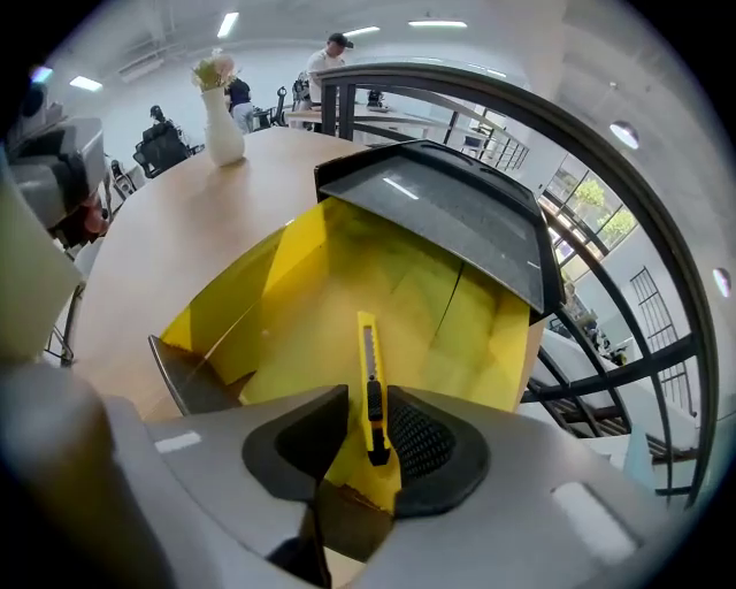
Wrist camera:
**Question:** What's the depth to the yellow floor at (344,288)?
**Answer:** 15.3 centimetres

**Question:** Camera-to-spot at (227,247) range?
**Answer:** 17.3 centimetres

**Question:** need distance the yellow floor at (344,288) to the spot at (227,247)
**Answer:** 16.1 centimetres

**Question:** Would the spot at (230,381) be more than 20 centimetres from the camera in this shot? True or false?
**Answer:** False

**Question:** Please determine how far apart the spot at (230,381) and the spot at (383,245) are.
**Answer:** 18.7 centimetres

